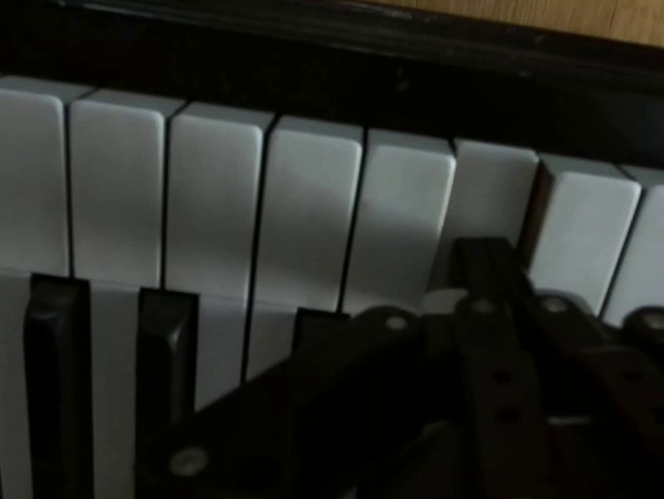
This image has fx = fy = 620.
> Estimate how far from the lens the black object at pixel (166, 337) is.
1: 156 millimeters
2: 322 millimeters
1: 156 millimeters
